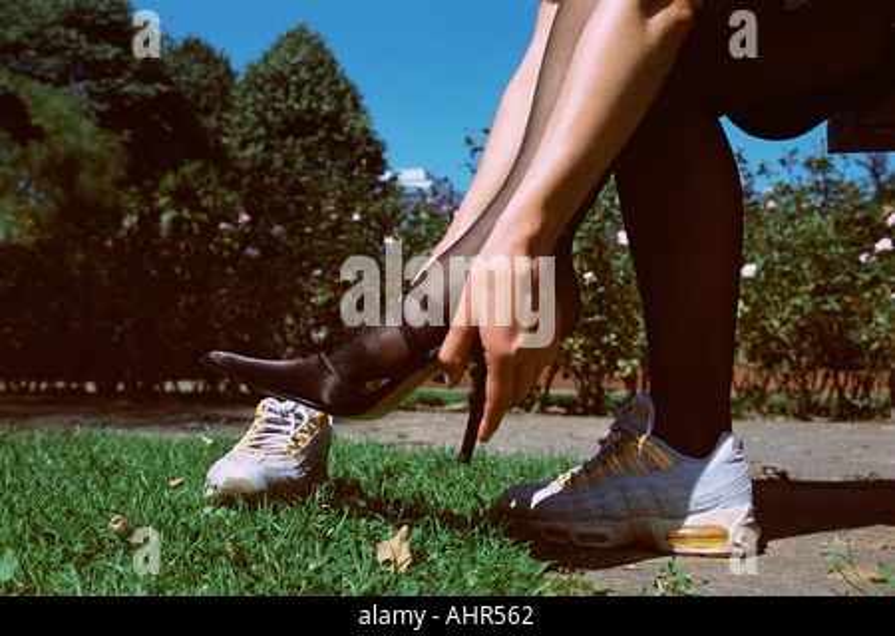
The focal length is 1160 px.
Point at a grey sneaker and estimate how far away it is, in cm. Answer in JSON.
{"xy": [645, 495], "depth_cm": 125.2}
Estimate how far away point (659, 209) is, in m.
1.291
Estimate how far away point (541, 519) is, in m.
1.283
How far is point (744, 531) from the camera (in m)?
1.226
